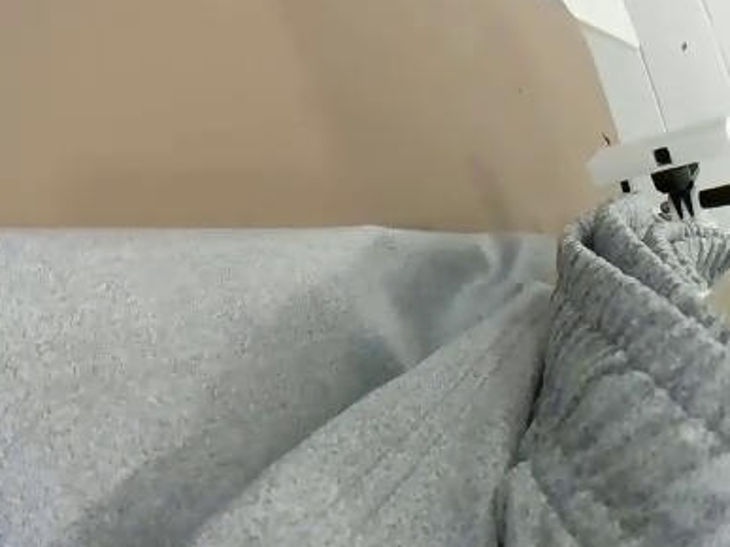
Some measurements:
Say the depth of the table near x=151, y=46. Measure in cm. No need to be exact. Answer: 18 centimeters
Identify the one closer to the camera: the spot at x=342, y=104 or the spot at x=534, y=229. Answer: the spot at x=342, y=104
What's the distance to the spot at x=223, y=178 from the camera position in cm? No need to be exact. Answer: 20 centimeters
Report the depth value at the spot at x=42, y=100. Measure in cm. No need to be exact. Answer: 15 centimeters
Give me the range from the camera to the spot at x=23, y=23. Measure in cm. No need to be exact. Answer: 15 centimeters
Which is nearer to us in this shot, the spot at x=21, y=257 or the spot at x=300, y=14? Answer: the spot at x=21, y=257
How far do you reckon the table near x=151, y=46 is from the spot at x=23, y=23 in cm? No need to be exact. Answer: 4 centimeters
